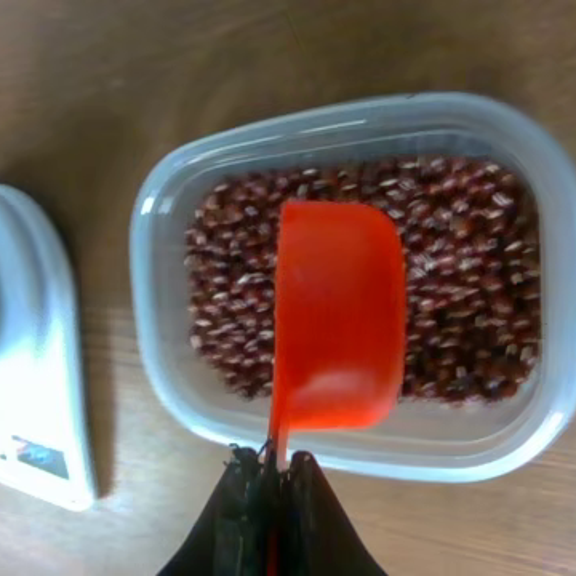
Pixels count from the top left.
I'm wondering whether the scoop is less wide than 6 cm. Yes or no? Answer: yes
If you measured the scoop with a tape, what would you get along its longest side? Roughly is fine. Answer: approximately 6 cm
